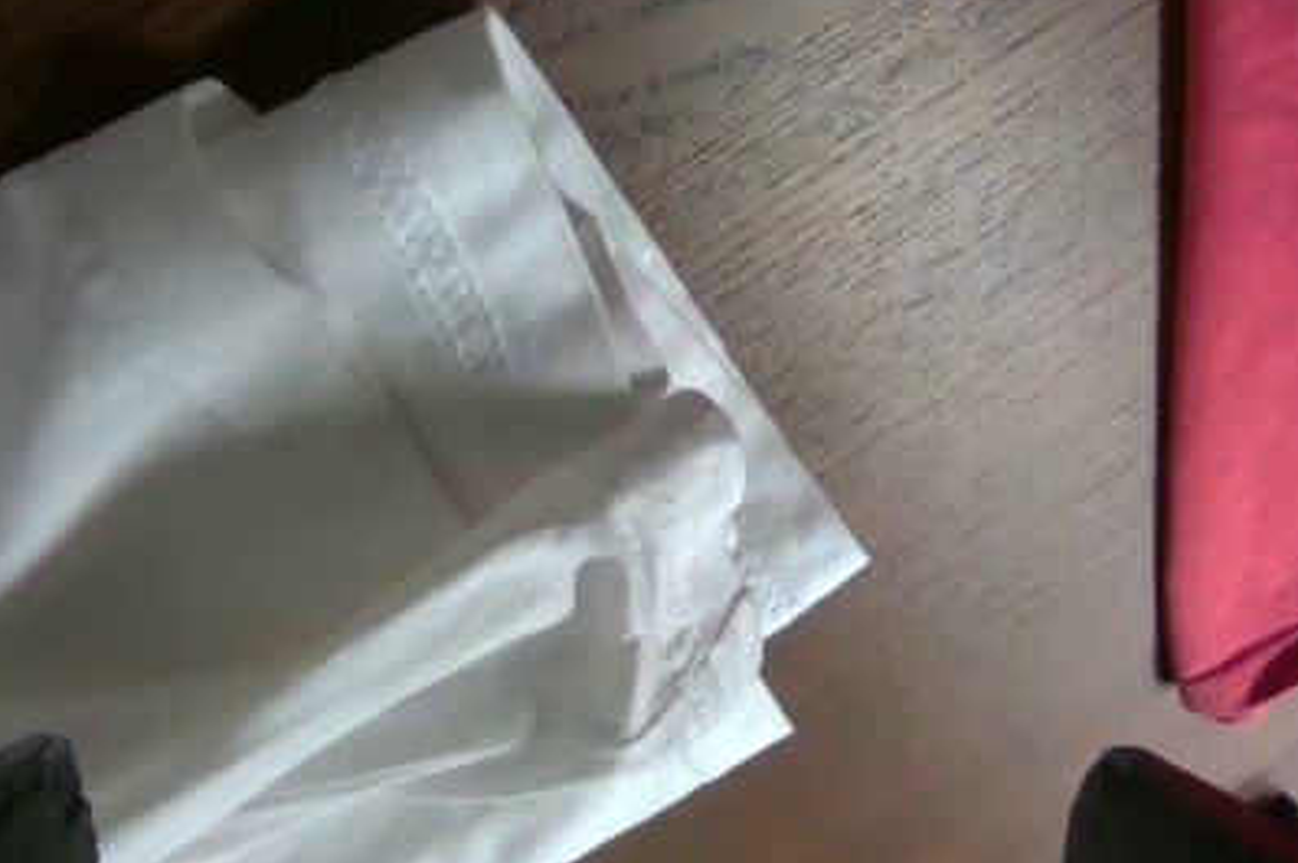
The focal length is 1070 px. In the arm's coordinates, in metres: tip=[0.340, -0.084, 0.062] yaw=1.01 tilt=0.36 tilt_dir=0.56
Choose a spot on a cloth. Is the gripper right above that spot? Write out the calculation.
Cloth: pixel (273, 482)
Going straight down, the gripper lands at: (448, 462)
Gap right in the image ≈ -0.022 m
Gap up in the image ≈ -0.002 m
Image right, in the arm's axes = (cos(yaw), sin(yaw)) = (cos(1.01), sin(1.01)) = (0.532, 0.847)
Image up, in the arm's axes = (-sin(yaw), cos(yaw)) = (-0.847, 0.532)
Move = gap right × image right + gap up × image up = -0.022 × (0.532, 0.847) + (-0.002) × (-0.847, 0.532) = (-0.010, -0.020) m
New position = tip + move = (0.340, -0.084) + (-0.010, -0.020) = (0.330, -0.104) m
Distance to move = √((-0.010)² + (-0.020)²) = 0.022 m
Lined up (within 0.02 m)? 0.022 ≥ 0.02, so no
